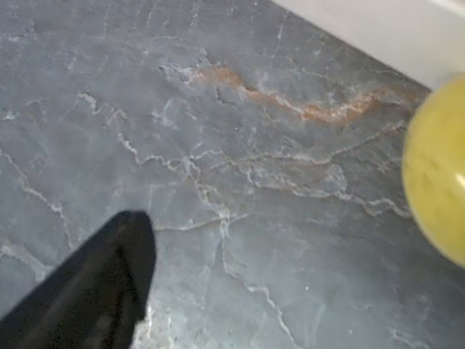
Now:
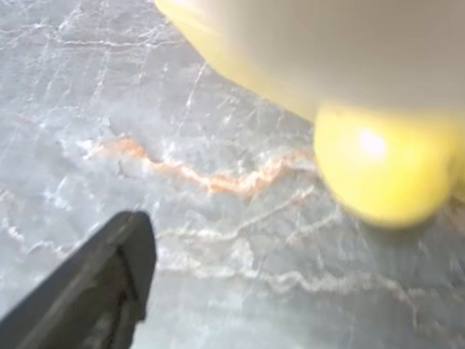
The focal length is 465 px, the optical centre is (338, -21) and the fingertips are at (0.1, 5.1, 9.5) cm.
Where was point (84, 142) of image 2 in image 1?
[184, 68]
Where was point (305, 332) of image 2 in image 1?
[398, 253]
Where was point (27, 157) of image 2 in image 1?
[134, 80]
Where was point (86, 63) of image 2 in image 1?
out of view
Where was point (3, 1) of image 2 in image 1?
out of view
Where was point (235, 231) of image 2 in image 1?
[329, 158]
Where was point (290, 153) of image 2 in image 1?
[380, 87]
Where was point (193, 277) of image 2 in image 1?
[290, 195]
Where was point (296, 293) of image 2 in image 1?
[388, 217]
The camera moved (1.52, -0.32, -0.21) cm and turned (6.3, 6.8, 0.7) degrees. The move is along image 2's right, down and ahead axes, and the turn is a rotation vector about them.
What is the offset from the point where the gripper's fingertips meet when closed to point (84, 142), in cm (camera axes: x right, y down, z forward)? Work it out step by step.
Match in image 1: (184, 68)
Lens distortion: small
Without the rotation = (184, 68) rotated by (-6.3, -6.8, -0.7) degrees = (116, 131)
Shift in x = 116 - 84 = 32 px
Pixels from centre = 116 - 338 = -222 px
Depth = (focal length * move right - pixels from centre * move ahead) / shift = (465 * 1.52 - (-222) * (-0.21)) / 32 = (706.8 - 46.62) / 32 = 660.18 / 32 = 20.6 cm
Right of the camera ~ -11.3 cm
Down from the camera ~ 6.7 cm
From the fingertips = (right, down, depth) - fingertips = (-11.3, 6.7, 20.6) - (0.1, 5.1, 9.5) = (-11.4, 1.6, 11.1) cm
If I closed now, would that point be between the fingertips? no
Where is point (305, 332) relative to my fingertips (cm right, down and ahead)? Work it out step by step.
Match in image 1: (398, 253)
Lens distortion: small
Without the rotation = (398, 253) rotated by (-6.3, -6.8, -0.7) degrees = (349, 324)
Shift in x = 349 - 305 = 44 px
Pixels from centre = 349 - 338 = 11 px
Depth = (focal length * move right - pixels from centre * move ahead) / shift = (465 * 1.52 - 11 * (-0.21)) / 44 = (706.8 - (-2.31)) / 44 = 709.11 / 44 = 16.1 cm
Right of the camera ~ -1.2 cm
Down from the camera ~ 11.4 cm
From the fingertips = (right, down, depth) - fingertips = (-1.2, 11.4, 16.1) - (0.1, 5.1, 9.5) = (-1.3, 6.3, 6.6) cm
If I closed now, would that point be between the fingertips? no
